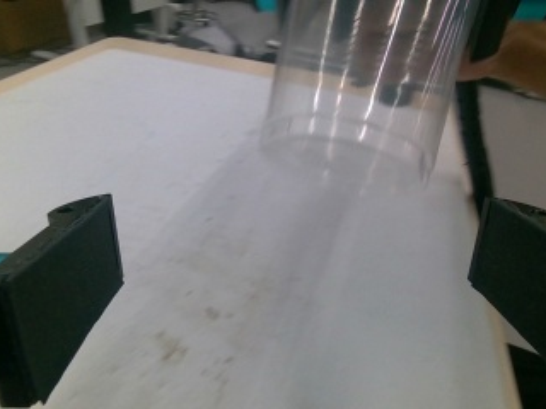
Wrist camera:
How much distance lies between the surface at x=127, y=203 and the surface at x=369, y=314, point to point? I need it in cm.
19.6 centimetres
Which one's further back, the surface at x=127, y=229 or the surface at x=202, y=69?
the surface at x=202, y=69
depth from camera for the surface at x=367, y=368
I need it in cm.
20.5 centimetres
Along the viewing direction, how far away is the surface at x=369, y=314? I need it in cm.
23.4 centimetres
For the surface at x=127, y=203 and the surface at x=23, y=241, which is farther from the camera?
the surface at x=127, y=203
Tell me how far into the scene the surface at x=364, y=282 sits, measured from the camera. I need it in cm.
25.4 centimetres
